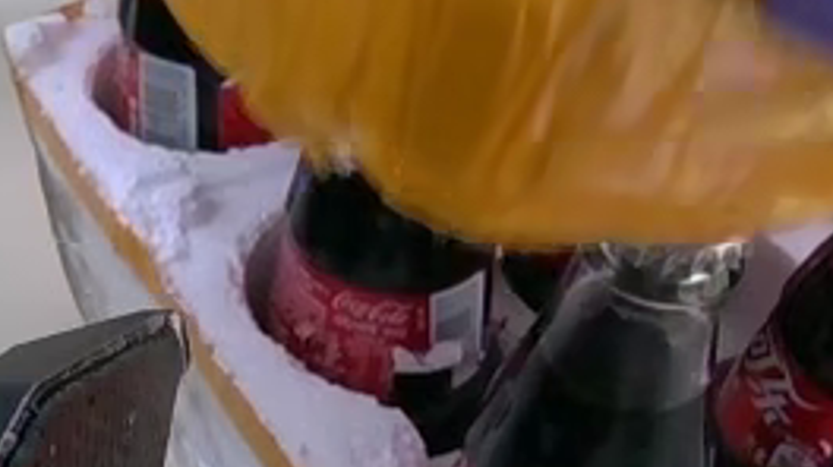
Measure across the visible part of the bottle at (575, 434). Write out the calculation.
Actual size ≈ 4.2 cm
Edges: (483, 416), (709, 461)
Size in the image = √((709 − 483)² + (461 − 416)²) = 230 px
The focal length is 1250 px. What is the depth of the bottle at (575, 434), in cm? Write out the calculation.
Depth = focal length × actual size ÷ size in the image = 1250 × 4.2 ÷ 230 = 22.8 cm
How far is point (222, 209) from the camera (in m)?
0.305
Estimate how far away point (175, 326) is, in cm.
10.2
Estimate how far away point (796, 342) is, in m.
0.268
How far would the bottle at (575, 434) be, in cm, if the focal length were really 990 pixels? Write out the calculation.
Depth = focal length × actual size ÷ size in the image = 990 × 4.2 ÷ 230 = 18.1 cm
